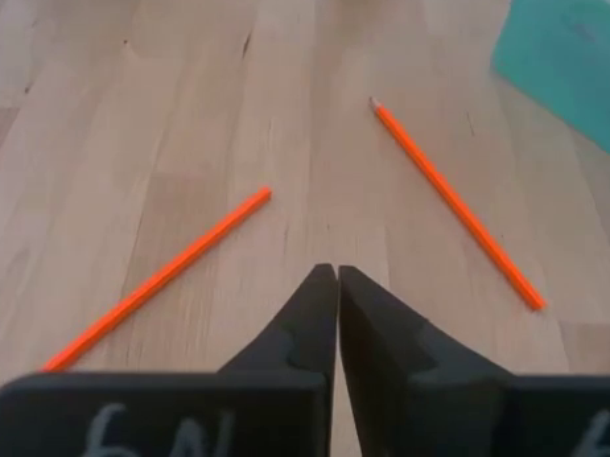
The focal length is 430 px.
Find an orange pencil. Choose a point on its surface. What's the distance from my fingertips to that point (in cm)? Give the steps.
Where the fingertips would meet: pixel (341, 291), depth ≈ 10.9 cm
Orange pencil: pixel (474, 226), depth ≈ 25.5 cm
Ahead = object depth - fingertip depth = 25.5 - 10.9 = 14.6 cm
Right of the fingertips ≈ 9.3 cm
Down from the fingertips ≈ -1.4 cm
Distance = √(ahead² + right² + down²) = √(14.6² + 9.3² + (-1.4)²) = 17.4 cm
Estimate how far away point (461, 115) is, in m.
0.31
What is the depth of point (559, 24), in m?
0.28
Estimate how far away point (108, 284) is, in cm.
22.3
